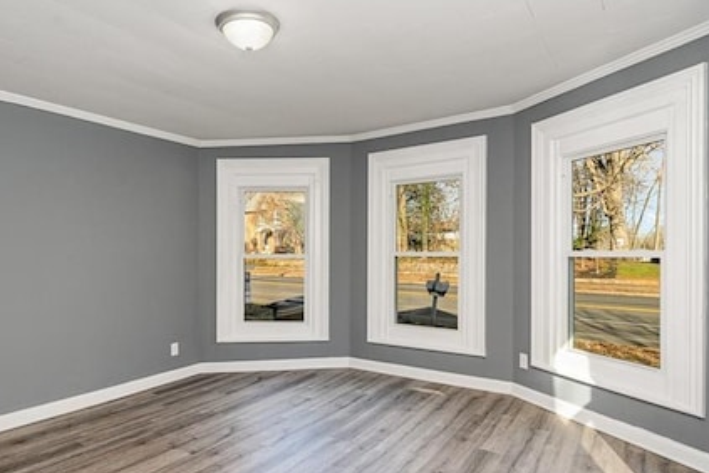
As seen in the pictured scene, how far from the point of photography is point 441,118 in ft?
14.7

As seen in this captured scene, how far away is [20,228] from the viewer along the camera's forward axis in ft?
11.4

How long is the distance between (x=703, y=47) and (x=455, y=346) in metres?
2.86

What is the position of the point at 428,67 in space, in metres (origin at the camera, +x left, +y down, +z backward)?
(-0.48, -1.10, -3.21)

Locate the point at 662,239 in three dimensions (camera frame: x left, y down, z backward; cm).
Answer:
(-195, 2, -309)

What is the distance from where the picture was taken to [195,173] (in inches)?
195

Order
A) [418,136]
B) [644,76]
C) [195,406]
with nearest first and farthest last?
1. [644,76]
2. [195,406]
3. [418,136]

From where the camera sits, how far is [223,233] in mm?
4984

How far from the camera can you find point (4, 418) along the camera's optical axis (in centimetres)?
327

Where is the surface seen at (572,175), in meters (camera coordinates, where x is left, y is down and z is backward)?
(-1.67, -0.46, -3.76)

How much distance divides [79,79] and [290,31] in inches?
65.1

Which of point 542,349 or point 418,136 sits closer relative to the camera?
point 542,349

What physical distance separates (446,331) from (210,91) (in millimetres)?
2985

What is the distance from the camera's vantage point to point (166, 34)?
2.63 meters

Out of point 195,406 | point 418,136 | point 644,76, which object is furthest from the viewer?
point 418,136

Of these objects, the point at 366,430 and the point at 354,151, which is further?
the point at 354,151

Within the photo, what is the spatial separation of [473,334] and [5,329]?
3.80 metres

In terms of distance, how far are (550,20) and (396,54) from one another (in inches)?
33.8

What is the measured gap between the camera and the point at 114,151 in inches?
164

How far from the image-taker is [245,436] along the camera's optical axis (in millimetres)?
3166

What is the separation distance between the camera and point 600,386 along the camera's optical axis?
335cm

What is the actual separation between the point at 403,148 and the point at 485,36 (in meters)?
2.05

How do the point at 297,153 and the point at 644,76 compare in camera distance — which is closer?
the point at 644,76
